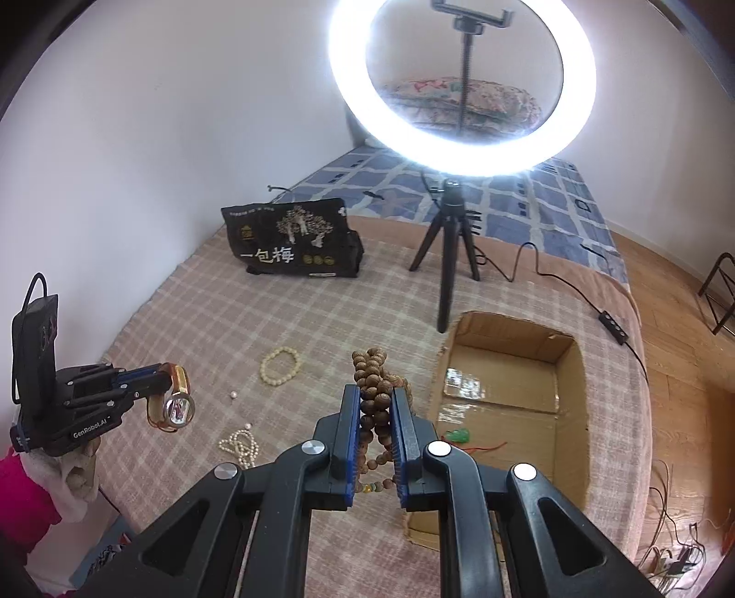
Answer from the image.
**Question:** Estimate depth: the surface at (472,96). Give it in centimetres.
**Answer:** about 20.2 cm

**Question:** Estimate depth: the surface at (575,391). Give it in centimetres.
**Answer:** about 26.1 cm

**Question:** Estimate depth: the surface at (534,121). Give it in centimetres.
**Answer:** about 19.4 cm

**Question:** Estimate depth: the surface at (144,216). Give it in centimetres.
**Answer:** about 44.2 cm

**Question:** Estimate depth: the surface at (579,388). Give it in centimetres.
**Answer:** about 25.6 cm

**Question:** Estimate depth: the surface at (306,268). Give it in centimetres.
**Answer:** about 47.8 cm

